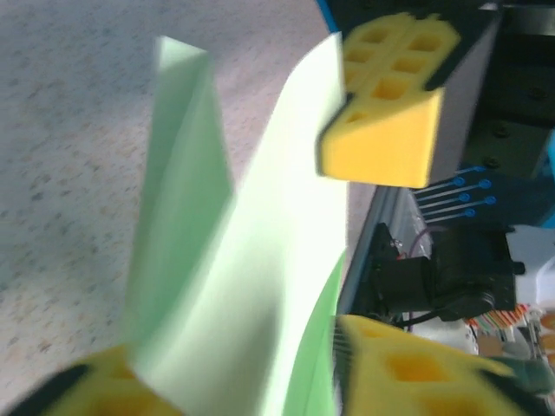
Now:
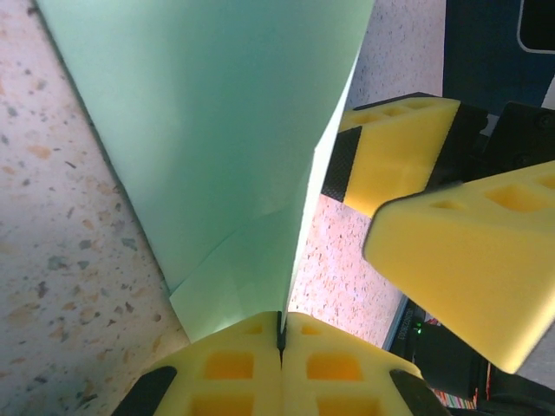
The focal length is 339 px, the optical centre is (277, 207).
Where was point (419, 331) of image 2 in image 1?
[379, 270]
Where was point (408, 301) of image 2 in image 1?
[367, 249]
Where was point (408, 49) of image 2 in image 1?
[268, 59]
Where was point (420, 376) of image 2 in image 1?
on the gripper
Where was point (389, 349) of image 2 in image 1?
[355, 293]
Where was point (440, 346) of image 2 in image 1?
[396, 275]
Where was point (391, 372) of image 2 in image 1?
on the gripper
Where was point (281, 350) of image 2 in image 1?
on the gripper
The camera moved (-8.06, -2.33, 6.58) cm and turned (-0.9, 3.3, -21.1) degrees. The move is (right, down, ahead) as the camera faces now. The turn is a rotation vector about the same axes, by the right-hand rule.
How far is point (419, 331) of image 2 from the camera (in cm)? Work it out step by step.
Match in image 1: (379, 270)
Lens distortion: small
With the camera's turn undone = (379, 270) rotated by (0.9, -3.3, 21.1) degrees = (330, 292)
Shift in x = 330 - 419 = -89 px
Pixels from centre = 330 - 277 = 53 px
Depth = (focal length * move right - pixels from centre * move ahead) / shift = (339 * (-8.06) - 53 * 6.58) / (-89) = (-2732.34 - 348.74) / (-89) = -3081.08 / (-89) = 34.6 cm
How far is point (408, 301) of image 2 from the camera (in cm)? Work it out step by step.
Match in image 1: (367, 249)
Lens distortion: small
With the camera's turn undone = (367, 249) rotated by (0.9, -3.3, 21.1) degrees = (327, 269)
Shift in x = 327 - 408 = -81 px
Pixels from centre = 327 - 277 = 50 px
Depth = (focal length * move right - pixels from centre * move ahead) / shift = (339 * (-8.06) - 50 * 6.58) / (-81) = (-2732.34 - 329) / (-81) = -3061.34 / (-81) = 37.8 cm
